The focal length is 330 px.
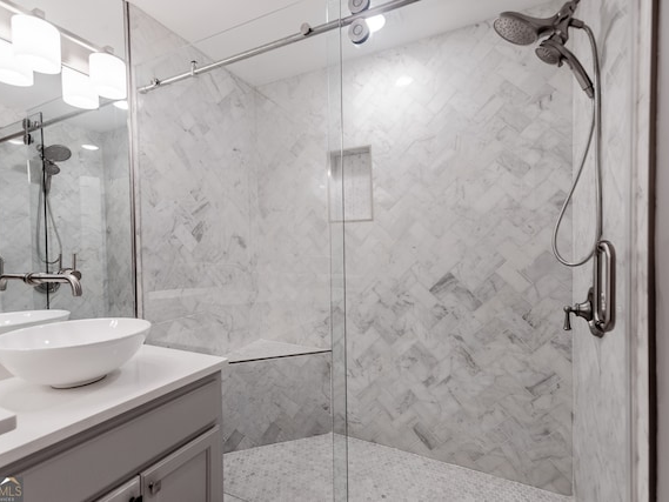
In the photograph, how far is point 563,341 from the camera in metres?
1.73

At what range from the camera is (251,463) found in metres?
1.88

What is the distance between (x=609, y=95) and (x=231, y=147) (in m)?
1.97

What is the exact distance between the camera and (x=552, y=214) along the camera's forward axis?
175cm

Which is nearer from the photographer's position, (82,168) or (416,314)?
(82,168)

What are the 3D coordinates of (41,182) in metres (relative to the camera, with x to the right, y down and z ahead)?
(-1.15, -0.27, 1.27)

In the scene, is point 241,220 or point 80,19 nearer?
point 80,19

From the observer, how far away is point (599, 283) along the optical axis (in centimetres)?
111

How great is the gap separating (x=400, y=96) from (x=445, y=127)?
13.5 inches

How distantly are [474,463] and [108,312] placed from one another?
2.09m

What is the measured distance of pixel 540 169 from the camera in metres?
1.76

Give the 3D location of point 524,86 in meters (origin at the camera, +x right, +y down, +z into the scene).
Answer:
(0.99, -0.86, 1.77)

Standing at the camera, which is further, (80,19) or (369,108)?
(369,108)

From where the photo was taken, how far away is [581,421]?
5.05 feet

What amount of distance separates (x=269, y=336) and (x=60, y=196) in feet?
4.69

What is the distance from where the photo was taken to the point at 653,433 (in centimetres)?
74

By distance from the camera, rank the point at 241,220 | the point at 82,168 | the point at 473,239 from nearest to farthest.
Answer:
the point at 82,168 < the point at 473,239 < the point at 241,220

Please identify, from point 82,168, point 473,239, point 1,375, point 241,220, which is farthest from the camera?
point 241,220

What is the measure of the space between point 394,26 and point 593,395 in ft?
6.72

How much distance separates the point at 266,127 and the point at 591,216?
1.93 metres

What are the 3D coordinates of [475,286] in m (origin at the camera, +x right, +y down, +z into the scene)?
(0.80, 0.20, 1.92)

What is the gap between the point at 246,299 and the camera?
7.64ft

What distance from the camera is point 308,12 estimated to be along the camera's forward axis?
5.81 ft
